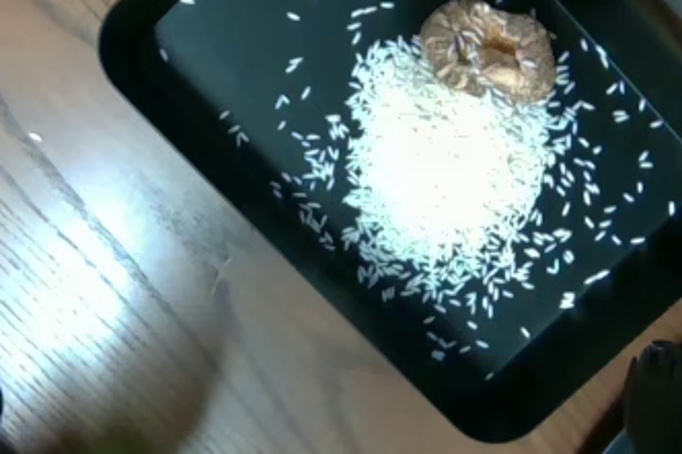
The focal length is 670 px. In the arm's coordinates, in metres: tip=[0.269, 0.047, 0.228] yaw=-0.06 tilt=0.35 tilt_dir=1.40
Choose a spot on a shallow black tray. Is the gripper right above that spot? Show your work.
Shallow black tray: pixel (146, 62)
Going straight down, the gripper lands at: (292, 162)
Error right in the image ≈ -0.071 m
Error up in the image ≈ 0.048 m
Image right, in the arm's axes = (cos(yaw), sin(yaw)) = (cos(-0.06), sin(-0.06)) = (0.998, -0.060)
Image up, in the arm's axes = (-sin(yaw), cos(yaw)) = (0.060, 0.998)
Move = error right × image right + error up × image up = -0.071 × (0.998, -0.060) + 0.048 × (0.060, 0.998) = (-0.068, 0.052) m
Target = tip + move = (0.269, 0.047) + (-0.068, 0.052) = (0.201, 0.099) m
Length of the move = √((-0.068)² + 0.052²) = 0.086 m
Lined up (within 0.02 m)? 0.086 ≥ 0.02, so no
